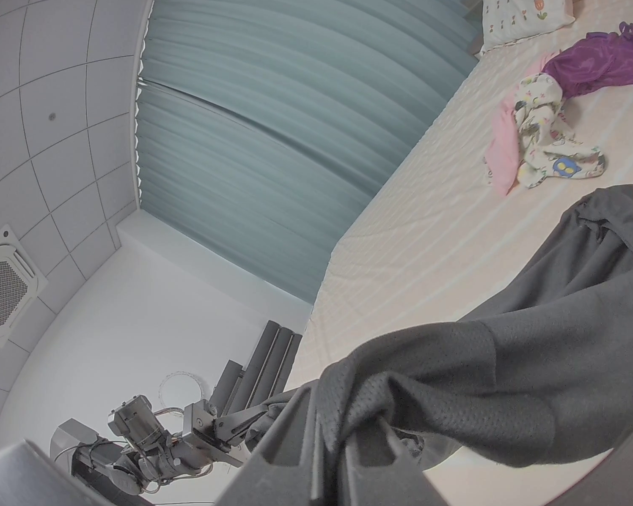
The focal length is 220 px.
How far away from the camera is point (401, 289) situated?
54.9 centimetres

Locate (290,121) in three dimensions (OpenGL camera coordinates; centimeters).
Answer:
(-20.5, 100.8, -154.0)

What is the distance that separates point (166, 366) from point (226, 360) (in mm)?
673

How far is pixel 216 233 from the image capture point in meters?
2.532

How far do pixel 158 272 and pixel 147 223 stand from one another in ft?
2.338

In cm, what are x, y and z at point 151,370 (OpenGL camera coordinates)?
(-179.2, -122.8, -182.6)

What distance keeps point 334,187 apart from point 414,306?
1500mm

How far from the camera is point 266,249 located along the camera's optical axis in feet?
8.165

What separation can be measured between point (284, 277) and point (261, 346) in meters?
0.879

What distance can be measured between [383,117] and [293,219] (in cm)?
121.2

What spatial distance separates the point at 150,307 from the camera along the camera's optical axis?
2.180 m

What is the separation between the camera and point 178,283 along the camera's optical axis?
2485 millimetres

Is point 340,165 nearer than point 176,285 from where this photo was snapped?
Yes

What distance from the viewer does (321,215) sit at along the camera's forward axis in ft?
6.631

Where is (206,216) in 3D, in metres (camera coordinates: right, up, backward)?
(-1.282, 0.439, -2.396)

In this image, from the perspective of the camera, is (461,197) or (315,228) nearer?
(461,197)

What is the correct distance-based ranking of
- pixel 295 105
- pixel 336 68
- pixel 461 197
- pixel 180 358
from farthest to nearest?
pixel 180 358 → pixel 295 105 → pixel 336 68 → pixel 461 197

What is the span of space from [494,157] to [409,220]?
0.384m

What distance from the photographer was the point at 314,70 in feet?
4.149

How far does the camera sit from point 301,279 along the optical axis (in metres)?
2.672

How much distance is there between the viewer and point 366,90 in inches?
50.10

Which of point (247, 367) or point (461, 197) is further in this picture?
point (247, 367)

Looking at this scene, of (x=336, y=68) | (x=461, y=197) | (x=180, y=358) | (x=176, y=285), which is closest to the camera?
(x=461, y=197)
